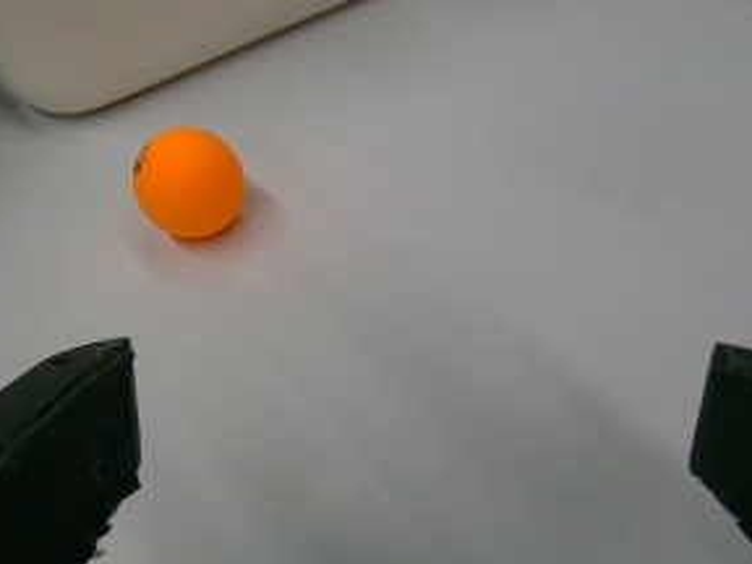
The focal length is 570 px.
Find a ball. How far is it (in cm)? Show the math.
Location: (189, 181)
Edges: (134, 184), (244, 184)
Apparent span = 244 − 134 = 110 px
Physical span ≈ 3.8 cm
Depth = focal length × physical span / apparent span = 570 × 3.8 / 110 = 19.7 cm
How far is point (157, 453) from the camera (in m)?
0.166
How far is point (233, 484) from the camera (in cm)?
15.8
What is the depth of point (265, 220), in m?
0.227
